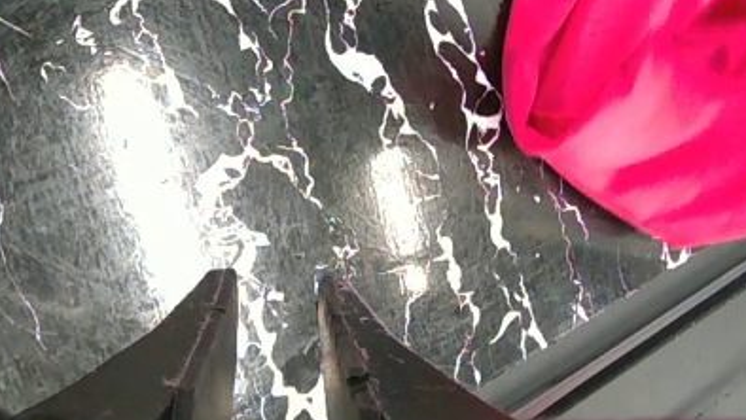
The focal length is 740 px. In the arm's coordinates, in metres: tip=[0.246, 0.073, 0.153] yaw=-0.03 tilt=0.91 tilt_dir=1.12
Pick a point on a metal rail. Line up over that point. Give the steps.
Metal rail: at (667, 309)
Spot straight below the gripper: (102, 230)
Offset right in the image ~ 0.354 m
Offset up in the image ~ -0.062 m
Image right, in the arm's axes = (cos(yaw), sin(yaw)) = (cos(-0.03), sin(-0.03)) = (1.000, -0.030)
Image up, in the arm's axes = (-sin(yaw), cos(yaw)) = (0.030, 1.000)
Move = offset right * image right + offset up * image up = 0.354 * (1.000, -0.030) + (-0.062) * (0.030, 1.000) = (0.352, -0.073) m
Goal = tip + move = (0.246, 0.073) + (0.352, -0.073) = (0.598, 0.000) m
Length of the move = sqrt(0.352**2 + (-0.073)**2) = 0.359 m
Lined up already (within 0.02 m)? 0.359 >= 0.02, so no
